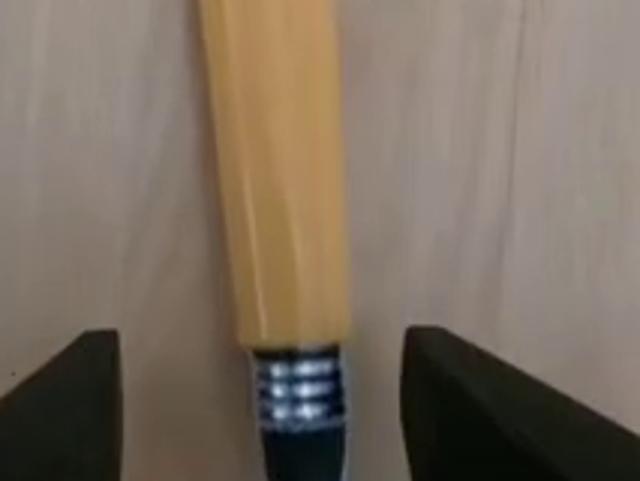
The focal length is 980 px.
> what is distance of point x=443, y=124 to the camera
11.7 centimetres.
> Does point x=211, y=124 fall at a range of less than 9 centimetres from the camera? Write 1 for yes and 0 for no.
0
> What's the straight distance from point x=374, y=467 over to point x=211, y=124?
4.3 centimetres.
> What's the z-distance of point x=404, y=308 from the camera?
11.5 centimetres.
